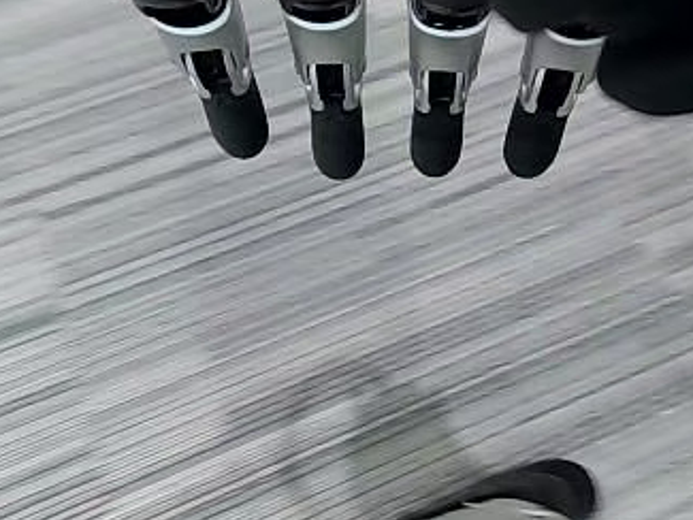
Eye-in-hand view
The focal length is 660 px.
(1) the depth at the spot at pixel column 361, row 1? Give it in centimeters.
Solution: 12.5 centimeters
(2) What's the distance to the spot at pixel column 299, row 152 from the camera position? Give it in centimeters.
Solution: 58.1 centimeters
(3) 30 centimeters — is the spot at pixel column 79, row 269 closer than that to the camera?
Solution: no
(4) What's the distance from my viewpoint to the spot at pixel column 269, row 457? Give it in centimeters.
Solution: 49.9 centimeters
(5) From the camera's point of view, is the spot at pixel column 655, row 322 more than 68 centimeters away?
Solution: no
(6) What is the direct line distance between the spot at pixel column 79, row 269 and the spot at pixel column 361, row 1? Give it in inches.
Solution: 19.1 inches
